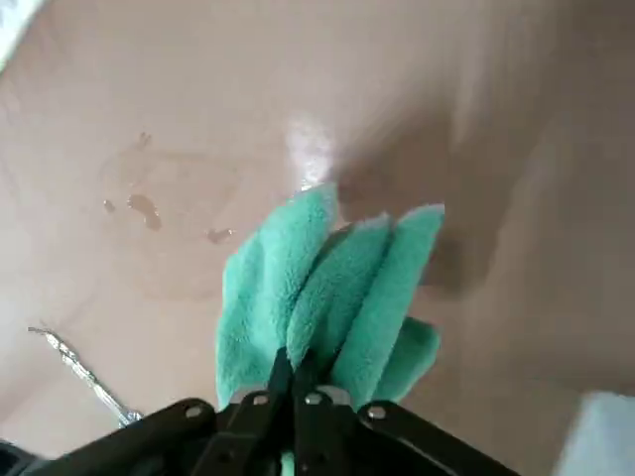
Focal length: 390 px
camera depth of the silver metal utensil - 561 mm.
